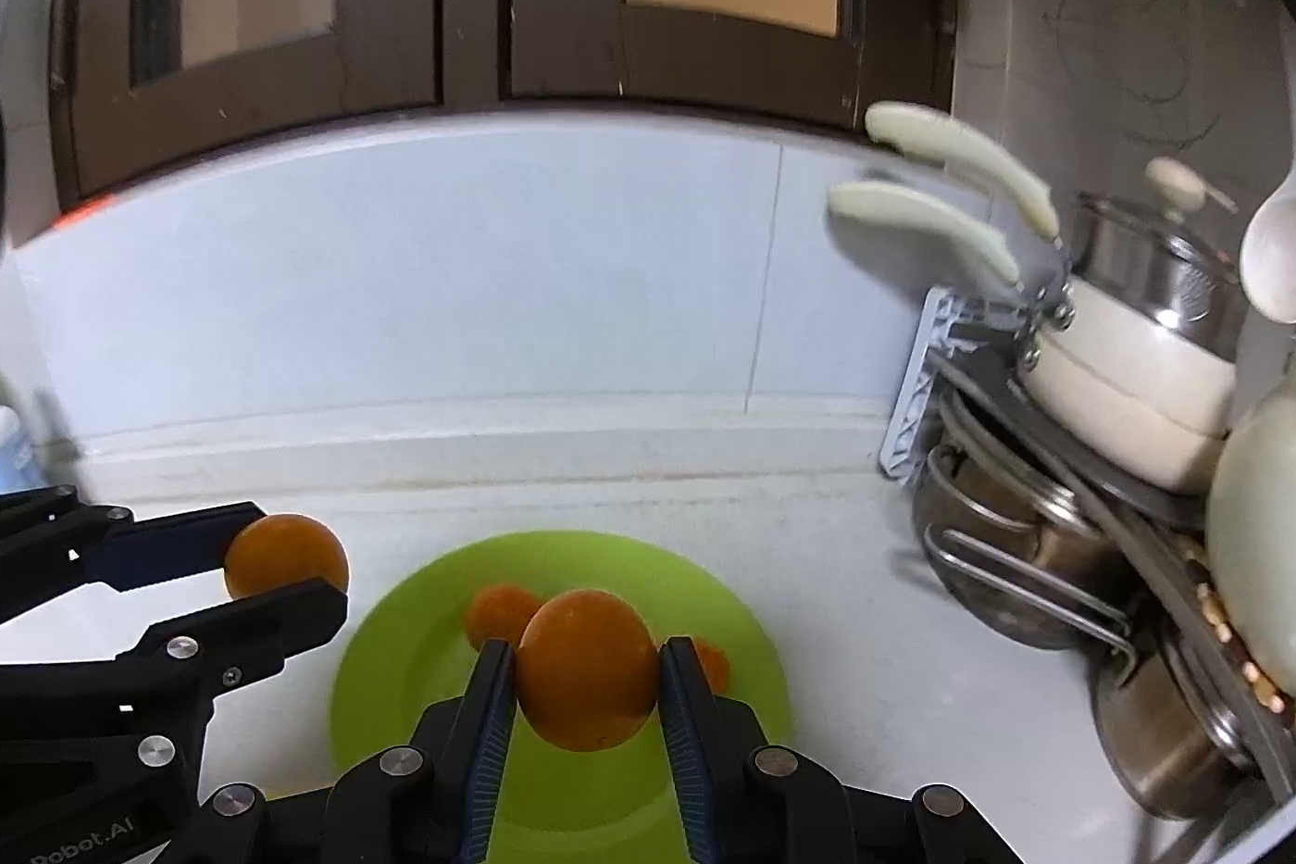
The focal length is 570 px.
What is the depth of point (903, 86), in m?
0.310
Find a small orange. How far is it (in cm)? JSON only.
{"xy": [501, 616], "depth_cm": 26.9}
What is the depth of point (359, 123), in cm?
31.0
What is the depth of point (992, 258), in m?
0.254
